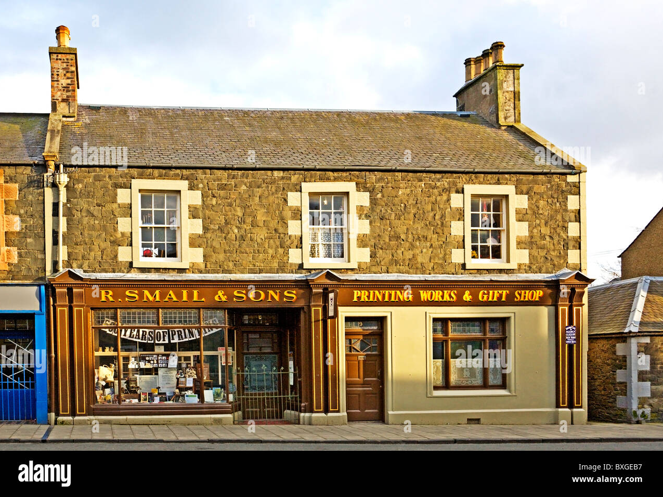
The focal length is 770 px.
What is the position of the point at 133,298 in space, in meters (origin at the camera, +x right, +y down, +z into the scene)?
(-4.54, 1.14, 17.71)

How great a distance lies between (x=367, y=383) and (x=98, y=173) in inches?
320

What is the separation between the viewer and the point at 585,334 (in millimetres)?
19401

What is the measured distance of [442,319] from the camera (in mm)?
19192

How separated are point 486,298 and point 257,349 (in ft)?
19.1

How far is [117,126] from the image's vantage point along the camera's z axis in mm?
19756

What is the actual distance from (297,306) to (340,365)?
5.67 feet

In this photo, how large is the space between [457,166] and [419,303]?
11.8 feet

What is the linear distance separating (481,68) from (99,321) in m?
13.6

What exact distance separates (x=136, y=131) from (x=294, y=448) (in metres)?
9.43

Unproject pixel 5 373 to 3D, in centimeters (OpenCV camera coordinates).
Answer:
(-754, 290, 1791)

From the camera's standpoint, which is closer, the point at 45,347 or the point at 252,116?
the point at 45,347

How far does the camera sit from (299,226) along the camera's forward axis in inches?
733

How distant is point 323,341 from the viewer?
18.4 metres

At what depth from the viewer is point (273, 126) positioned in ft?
68.2

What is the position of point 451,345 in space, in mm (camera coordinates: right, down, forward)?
(2991, 2415, 19271)

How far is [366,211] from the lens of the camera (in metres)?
18.9

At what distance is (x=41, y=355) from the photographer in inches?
678

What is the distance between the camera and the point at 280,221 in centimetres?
1856
